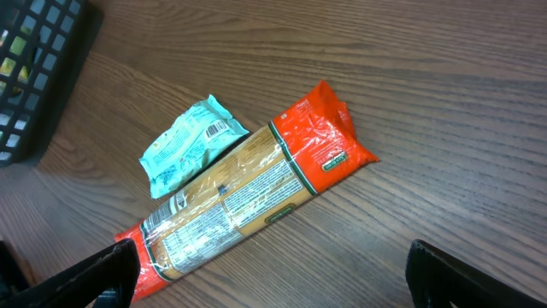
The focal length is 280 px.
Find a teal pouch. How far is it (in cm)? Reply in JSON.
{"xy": [206, 129], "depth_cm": 31.4}
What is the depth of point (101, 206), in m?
0.397
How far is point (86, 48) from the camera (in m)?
0.513
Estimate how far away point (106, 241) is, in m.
0.374
